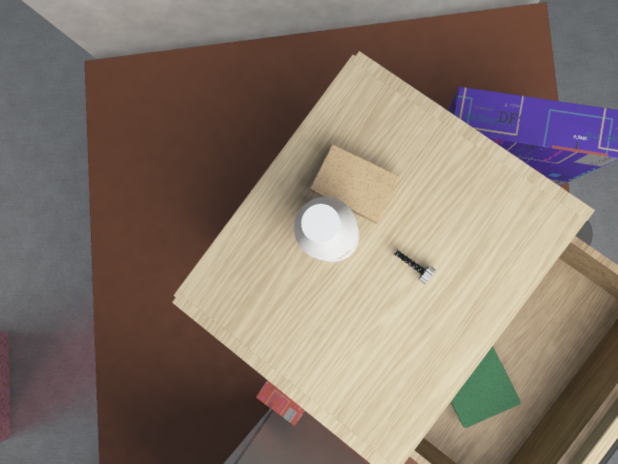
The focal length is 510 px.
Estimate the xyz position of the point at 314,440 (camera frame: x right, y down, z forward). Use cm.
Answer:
(0.8, 33.3, 81.5)

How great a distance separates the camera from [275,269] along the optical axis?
0.537 meters

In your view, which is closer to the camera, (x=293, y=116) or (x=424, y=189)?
(x=424, y=189)

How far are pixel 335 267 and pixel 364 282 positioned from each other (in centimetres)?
3.4

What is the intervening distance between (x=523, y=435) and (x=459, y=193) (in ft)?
1.042

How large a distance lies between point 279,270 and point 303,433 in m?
0.389

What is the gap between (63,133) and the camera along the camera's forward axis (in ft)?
6.350

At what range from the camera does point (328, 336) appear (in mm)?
525

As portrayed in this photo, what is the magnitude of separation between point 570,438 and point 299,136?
426mm

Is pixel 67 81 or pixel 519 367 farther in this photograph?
pixel 67 81

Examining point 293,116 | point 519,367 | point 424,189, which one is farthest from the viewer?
point 293,116

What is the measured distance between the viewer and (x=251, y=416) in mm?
930

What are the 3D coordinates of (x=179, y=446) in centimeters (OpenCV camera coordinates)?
(-24.0, 39.5, 94.1)

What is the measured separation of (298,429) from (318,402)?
0.317 meters

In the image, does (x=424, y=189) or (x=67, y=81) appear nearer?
(x=424, y=189)

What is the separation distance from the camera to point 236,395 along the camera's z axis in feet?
3.070

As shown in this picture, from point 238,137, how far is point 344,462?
603 millimetres

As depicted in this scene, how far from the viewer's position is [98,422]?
37.87 inches

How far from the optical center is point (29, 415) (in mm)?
1864

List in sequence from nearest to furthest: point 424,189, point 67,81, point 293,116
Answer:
point 424,189 < point 293,116 < point 67,81

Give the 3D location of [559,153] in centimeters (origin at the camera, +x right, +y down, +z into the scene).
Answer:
(30.8, -9.7, 62.7)

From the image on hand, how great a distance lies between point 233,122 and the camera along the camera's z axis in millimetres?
977

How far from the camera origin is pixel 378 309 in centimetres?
52.2
